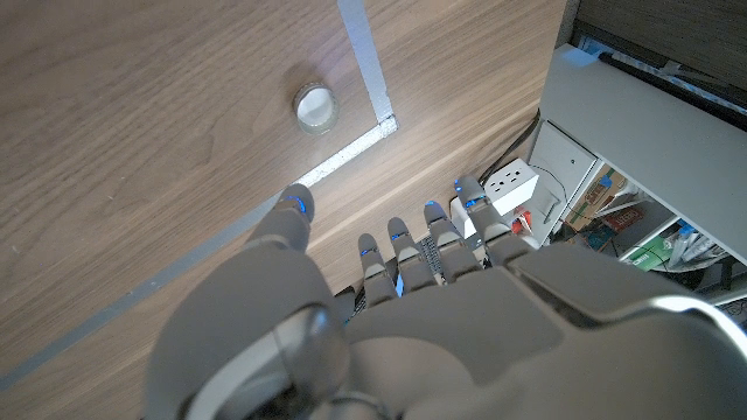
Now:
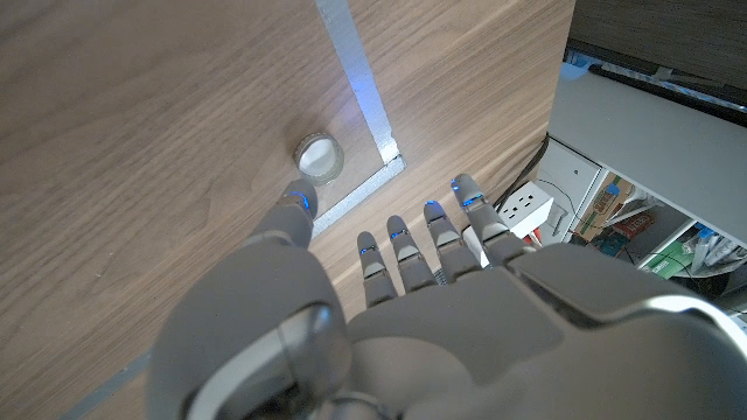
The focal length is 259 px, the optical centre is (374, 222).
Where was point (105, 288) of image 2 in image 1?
[116, 211]
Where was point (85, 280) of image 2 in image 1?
[99, 200]
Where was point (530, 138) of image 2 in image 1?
[521, 113]
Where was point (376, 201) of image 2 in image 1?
[369, 159]
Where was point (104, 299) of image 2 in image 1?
[115, 221]
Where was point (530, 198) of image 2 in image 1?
[517, 174]
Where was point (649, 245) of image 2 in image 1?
[633, 239]
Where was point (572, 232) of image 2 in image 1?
[562, 221]
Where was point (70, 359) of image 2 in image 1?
[83, 275]
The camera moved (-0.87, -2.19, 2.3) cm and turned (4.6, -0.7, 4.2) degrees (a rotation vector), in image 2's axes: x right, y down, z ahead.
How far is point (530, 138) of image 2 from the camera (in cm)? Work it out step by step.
Match in image 1: (521, 113)
Lens distortion: small, but non-square pixels can throw off triangulation
Depth ≈ 35.2 cm
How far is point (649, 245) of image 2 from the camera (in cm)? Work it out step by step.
Match in image 1: (633, 239)
Lens distortion: small
Without the rotation = (633, 239) rotated by (-4.6, 0.7, -4.2) degrees = (642, 241)
Disparity in x = 642 - 649 = -7 px, too small to triangulate
Depth ≈ 159.3 cm
